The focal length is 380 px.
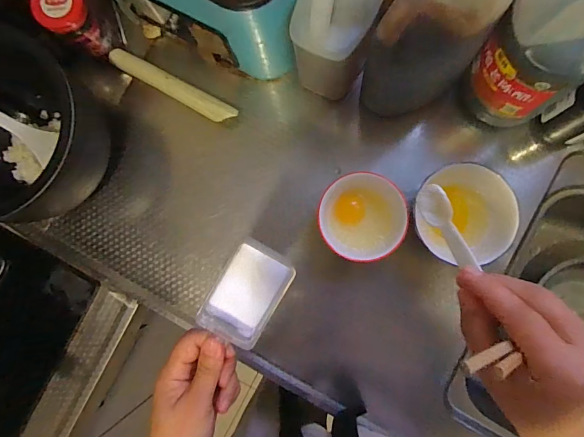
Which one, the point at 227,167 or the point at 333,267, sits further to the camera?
the point at 333,267

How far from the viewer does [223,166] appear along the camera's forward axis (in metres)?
0.60

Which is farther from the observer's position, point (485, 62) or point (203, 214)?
point (203, 214)

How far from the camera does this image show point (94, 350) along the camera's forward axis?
566 millimetres

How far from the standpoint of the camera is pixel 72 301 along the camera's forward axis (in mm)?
571

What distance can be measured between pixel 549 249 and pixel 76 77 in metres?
0.82

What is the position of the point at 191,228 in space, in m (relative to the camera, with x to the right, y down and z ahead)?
(-0.148, 0.015, 0.572)

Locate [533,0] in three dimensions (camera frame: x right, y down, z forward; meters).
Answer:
(0.225, -0.203, 0.351)

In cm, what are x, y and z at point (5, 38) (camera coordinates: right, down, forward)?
(-38.8, -24.5, 53.2)

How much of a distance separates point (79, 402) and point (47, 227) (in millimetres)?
261

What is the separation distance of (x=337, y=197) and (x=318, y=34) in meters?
0.21

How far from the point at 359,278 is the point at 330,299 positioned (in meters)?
0.07

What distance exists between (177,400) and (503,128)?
55.1 cm

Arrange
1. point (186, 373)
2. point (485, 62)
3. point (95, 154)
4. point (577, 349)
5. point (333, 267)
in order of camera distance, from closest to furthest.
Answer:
point (577, 349) < point (186, 373) < point (485, 62) < point (95, 154) < point (333, 267)

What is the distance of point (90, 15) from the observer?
530 mm

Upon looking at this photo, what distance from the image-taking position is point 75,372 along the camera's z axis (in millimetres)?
565

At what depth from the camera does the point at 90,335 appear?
1.867 feet

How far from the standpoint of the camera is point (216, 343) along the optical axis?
1.035 feet

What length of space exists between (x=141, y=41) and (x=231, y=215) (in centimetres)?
31.5

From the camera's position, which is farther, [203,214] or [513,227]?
[203,214]

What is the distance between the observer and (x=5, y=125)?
1.851 ft

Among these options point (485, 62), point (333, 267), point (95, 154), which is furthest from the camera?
point (333, 267)

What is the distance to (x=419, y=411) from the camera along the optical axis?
0.62 metres
